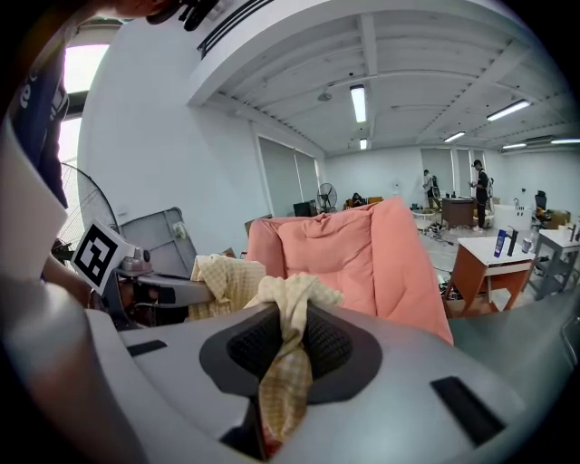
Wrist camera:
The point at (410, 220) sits 364 millimetres from the camera.
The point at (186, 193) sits 1238 millimetres from the camera.
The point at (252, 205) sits 2119 millimetres from the camera.
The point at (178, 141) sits 1076 millimetres from the camera.
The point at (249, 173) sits 2056 millimetres from the camera.
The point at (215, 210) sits 1561 millimetres from the camera.
